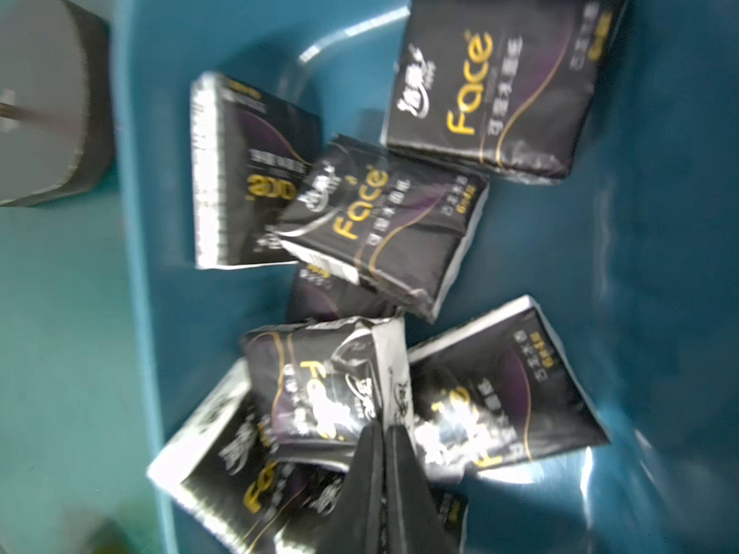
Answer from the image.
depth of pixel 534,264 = 11 cm
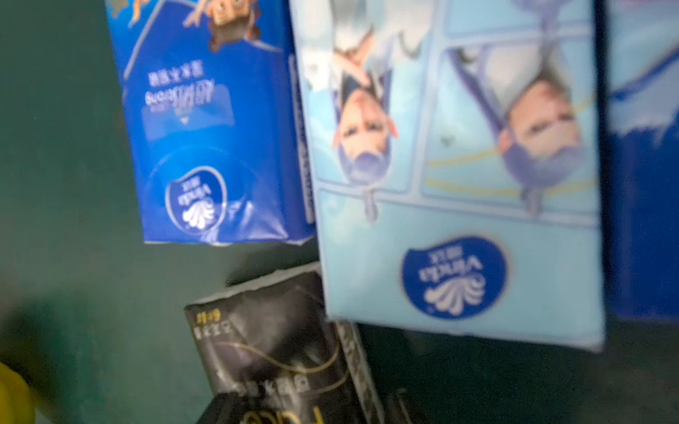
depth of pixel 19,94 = 14 cm
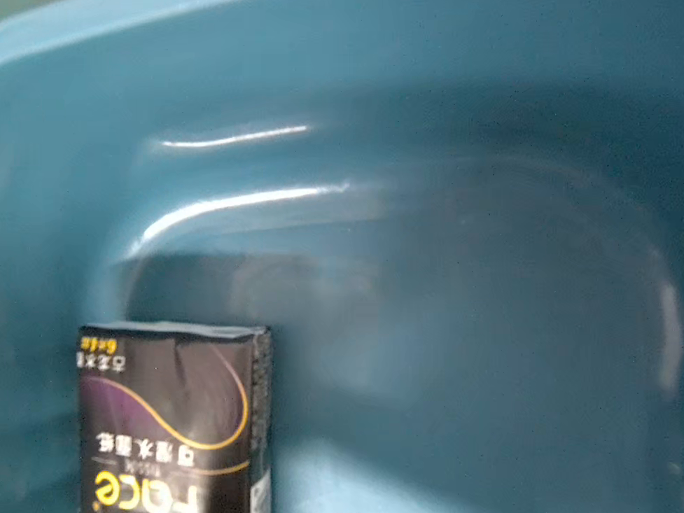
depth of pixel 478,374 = 11 cm
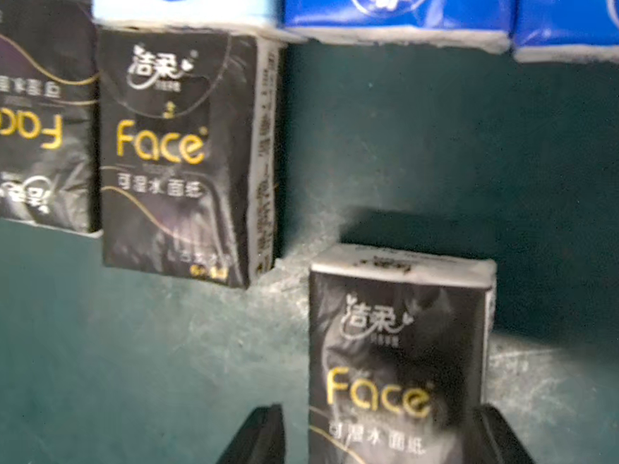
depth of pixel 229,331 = 16 cm
